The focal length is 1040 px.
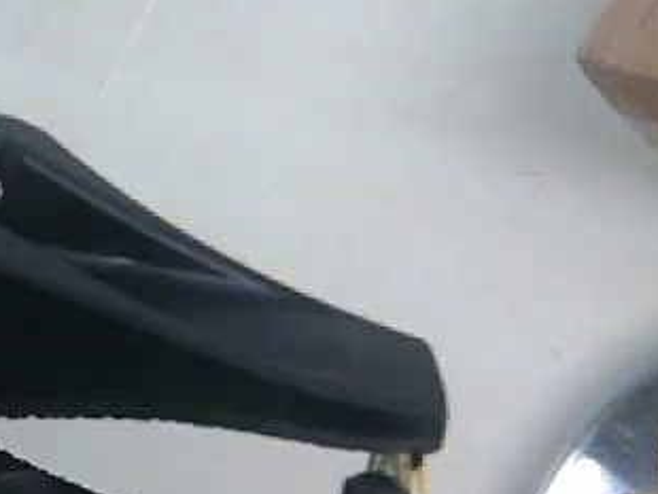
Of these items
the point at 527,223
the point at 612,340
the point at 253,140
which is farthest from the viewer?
the point at 253,140

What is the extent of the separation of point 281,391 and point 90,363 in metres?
0.02

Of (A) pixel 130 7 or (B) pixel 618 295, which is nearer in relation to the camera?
(B) pixel 618 295

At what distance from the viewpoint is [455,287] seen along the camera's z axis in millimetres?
455

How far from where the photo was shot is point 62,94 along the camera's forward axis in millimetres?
844

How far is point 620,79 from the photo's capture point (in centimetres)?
29.9

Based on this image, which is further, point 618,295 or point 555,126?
point 555,126

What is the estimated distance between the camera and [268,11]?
66.5 cm

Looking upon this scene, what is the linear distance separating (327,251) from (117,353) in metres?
0.40

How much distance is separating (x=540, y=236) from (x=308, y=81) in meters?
0.21

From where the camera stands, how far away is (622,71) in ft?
0.97

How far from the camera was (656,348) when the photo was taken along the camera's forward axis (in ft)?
1.24

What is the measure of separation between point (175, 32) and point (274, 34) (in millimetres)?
128

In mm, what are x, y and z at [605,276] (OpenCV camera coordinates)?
(101, 11, 406)

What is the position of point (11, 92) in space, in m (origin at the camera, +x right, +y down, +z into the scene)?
(-0.290, -0.143, 0.935)

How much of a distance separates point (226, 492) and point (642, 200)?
0.757 feet

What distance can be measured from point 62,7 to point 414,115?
0.51 meters

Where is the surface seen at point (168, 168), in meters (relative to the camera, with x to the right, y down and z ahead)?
(-0.104, -0.051, 0.672)

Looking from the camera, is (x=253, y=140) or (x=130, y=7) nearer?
(x=253, y=140)

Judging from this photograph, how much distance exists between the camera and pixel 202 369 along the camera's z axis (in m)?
0.12

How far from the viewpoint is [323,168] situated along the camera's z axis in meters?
0.56

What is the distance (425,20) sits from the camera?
54.8cm

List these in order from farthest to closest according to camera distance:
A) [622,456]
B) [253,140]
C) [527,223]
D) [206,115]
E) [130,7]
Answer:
[130,7] → [206,115] → [253,140] → [527,223] → [622,456]
